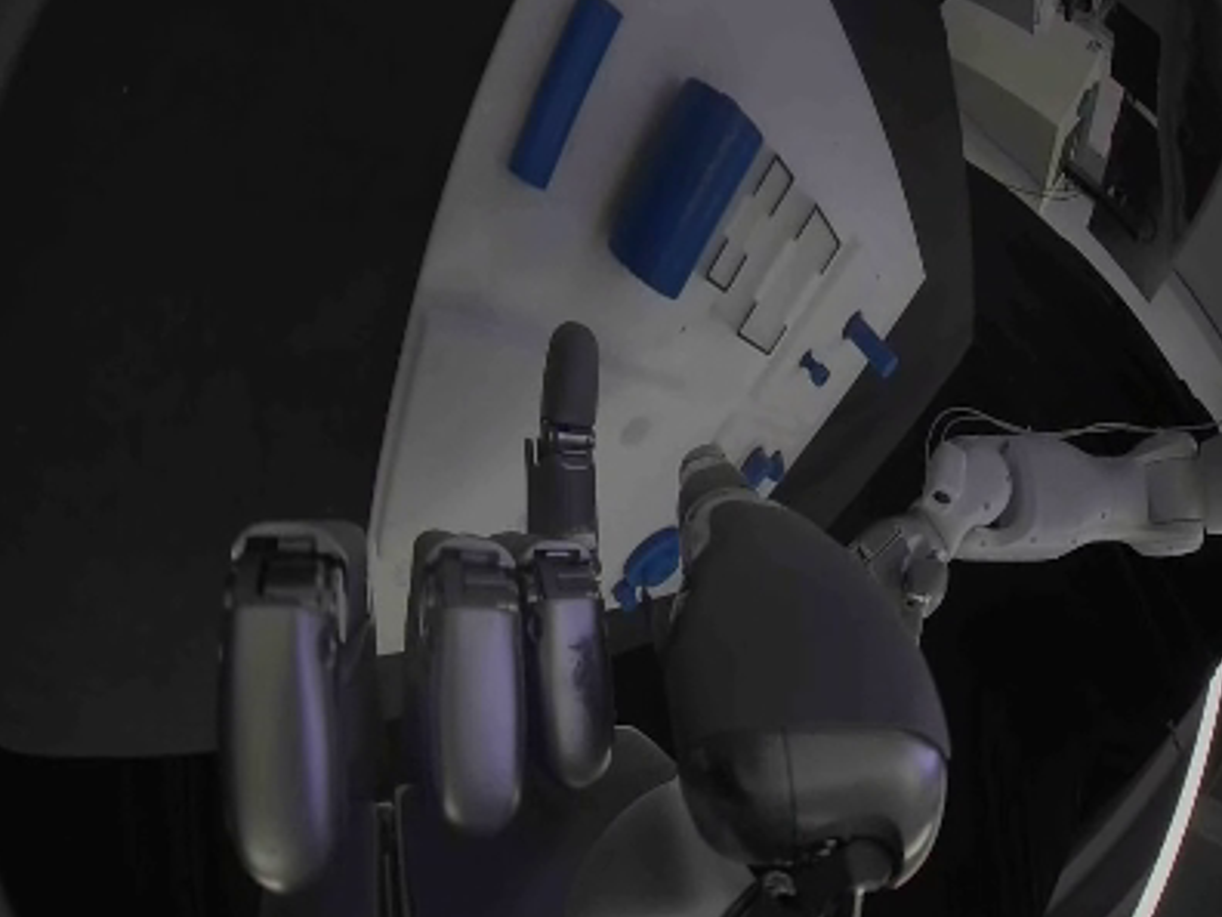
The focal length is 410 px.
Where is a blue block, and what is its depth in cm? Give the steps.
Position in the image: (702, 152)
Edges: (635, 272), (731, 100)
Apparent span = sqrt((731 - 635)**2 + (272 - 100)**2) = 197 px
Actual span ~ 5.9 cm
Depth = focal length * actual span / apparent span = 410 * 5.9 / 197 = 12.3 cm
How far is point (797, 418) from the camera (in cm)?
33.0
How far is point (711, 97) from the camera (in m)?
0.112
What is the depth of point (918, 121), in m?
0.178
